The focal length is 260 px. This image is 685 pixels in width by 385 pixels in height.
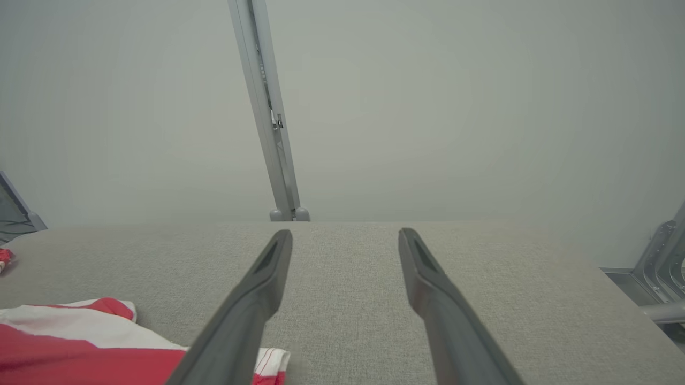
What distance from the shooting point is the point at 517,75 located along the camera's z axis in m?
0.523

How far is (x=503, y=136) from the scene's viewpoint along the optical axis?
0.586 metres

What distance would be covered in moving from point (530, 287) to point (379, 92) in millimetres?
472

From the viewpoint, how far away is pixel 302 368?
0.228m

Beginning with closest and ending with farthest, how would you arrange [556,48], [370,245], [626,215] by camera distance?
1. [370,245]
2. [556,48]
3. [626,215]

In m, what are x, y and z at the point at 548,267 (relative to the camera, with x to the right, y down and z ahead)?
(0.259, 0.066, 0.326)

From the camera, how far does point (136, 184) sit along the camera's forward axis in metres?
0.786

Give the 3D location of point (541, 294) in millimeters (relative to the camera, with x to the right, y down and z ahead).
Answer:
(219, 87, 285)

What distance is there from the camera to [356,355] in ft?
0.773

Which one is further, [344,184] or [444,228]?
[344,184]

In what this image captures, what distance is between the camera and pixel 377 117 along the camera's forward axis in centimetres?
60.9

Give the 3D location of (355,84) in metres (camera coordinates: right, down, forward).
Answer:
(0.030, -0.285, 0.579)

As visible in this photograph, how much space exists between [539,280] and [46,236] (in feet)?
2.714

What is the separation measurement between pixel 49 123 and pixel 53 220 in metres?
0.413

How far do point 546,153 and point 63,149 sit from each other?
1301mm

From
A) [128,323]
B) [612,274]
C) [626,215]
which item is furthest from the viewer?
[612,274]

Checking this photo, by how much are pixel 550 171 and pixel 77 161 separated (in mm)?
1295

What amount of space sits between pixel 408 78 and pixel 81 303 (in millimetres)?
641

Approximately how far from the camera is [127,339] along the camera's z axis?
220 millimetres

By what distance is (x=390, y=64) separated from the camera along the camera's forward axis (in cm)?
54.9

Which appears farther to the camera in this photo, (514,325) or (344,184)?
(344,184)

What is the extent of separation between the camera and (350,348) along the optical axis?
241 mm

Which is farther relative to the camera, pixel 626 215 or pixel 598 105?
pixel 626 215
